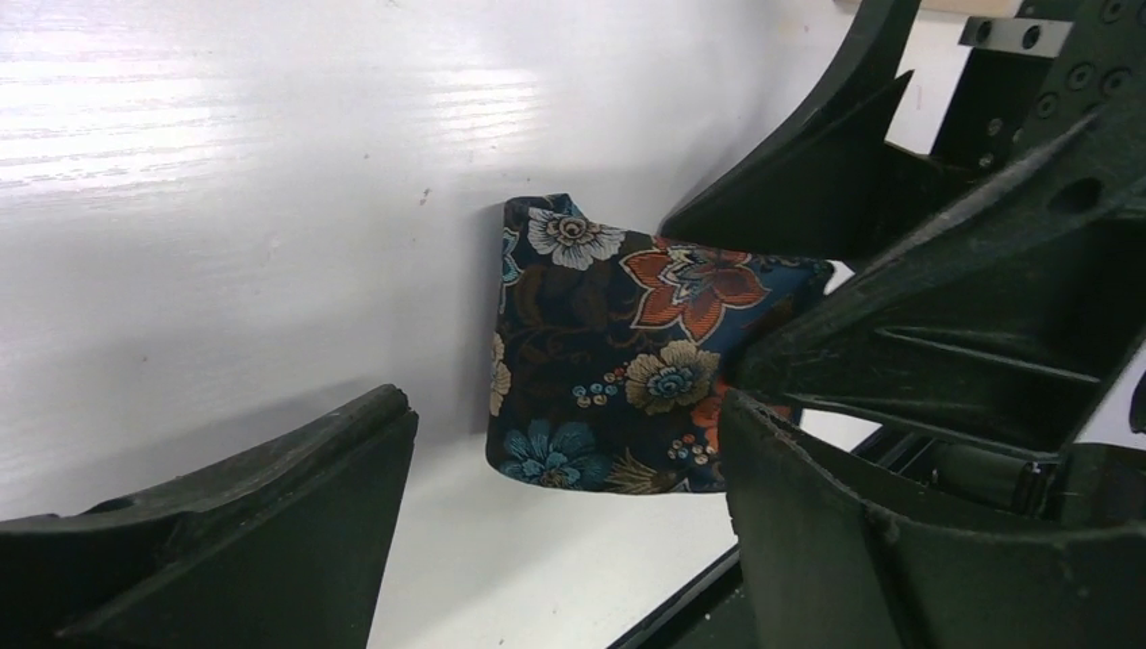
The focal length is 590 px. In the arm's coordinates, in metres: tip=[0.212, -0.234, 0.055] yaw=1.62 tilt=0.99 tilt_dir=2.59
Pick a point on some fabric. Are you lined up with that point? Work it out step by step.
Fabric: pixel (634, 310)
Where the gripper would land if lowered straight down: (546, 391)
Offset right in the image ≈ 0.015 m
Offset up in the image ≈ 0.021 m
Image right, in the arm's axes = (cos(yaw), sin(yaw)) = (cos(1.62), sin(1.62)) = (-0.049, 0.999)
Image up, in the arm's axes = (-sin(yaw), cos(yaw)) = (-0.999, -0.049)
Move = offset right · image right + offset up · image up = 0.015 · (-0.049, 0.999) + 0.021 · (-0.999, -0.049) = (-0.022, 0.014) m
New position = tip + move = (0.212, -0.234) + (-0.022, 0.014) = (0.190, -0.220) m
Length of the move = √((-0.022)² + 0.014²) = 0.026 m
Lined up (within 0.02 m)? 0.026 ≥ 0.02, so no
